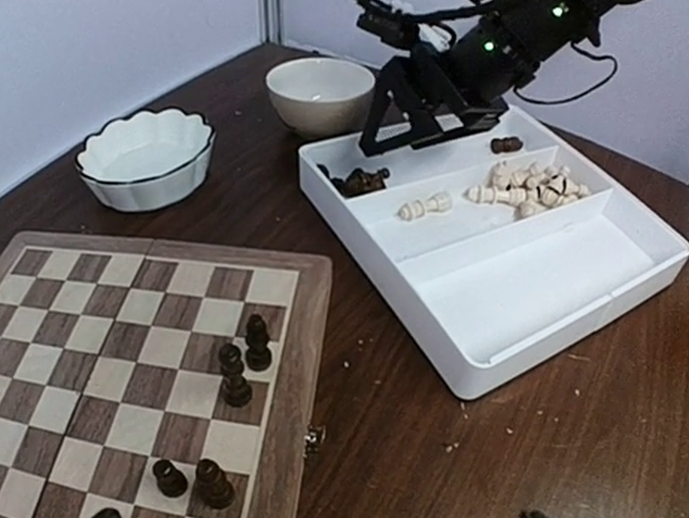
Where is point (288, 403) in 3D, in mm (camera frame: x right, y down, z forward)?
(-33, 85, 287)

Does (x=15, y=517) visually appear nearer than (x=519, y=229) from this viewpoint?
Yes

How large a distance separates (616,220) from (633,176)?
0.418 ft

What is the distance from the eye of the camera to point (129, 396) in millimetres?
281

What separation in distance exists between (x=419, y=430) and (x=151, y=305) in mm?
202

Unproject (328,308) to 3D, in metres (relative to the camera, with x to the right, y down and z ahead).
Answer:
(-0.012, 0.037, 0.373)

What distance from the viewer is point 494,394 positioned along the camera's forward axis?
32.3 cm

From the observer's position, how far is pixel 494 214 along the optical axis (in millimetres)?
455

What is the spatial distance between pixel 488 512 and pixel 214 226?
320mm

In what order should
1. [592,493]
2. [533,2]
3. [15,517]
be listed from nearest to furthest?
[15,517]
[592,493]
[533,2]

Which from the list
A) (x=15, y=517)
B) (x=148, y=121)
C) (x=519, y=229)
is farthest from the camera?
(x=148, y=121)

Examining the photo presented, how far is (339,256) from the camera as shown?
413mm

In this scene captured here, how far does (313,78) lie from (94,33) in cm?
28.1

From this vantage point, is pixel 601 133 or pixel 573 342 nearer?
pixel 573 342

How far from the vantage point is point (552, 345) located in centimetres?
32.6

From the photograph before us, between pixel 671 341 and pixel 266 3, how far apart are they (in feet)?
2.494

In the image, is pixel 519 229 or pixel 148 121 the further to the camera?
pixel 148 121

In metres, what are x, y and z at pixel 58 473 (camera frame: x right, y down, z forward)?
(-0.164, 0.123, 0.239)

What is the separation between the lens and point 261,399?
11.34 inches

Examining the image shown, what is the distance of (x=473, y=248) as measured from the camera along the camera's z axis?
39.6 centimetres

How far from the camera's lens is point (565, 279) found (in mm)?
398

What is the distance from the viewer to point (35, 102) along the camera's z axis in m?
0.490

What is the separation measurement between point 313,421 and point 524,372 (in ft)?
0.501
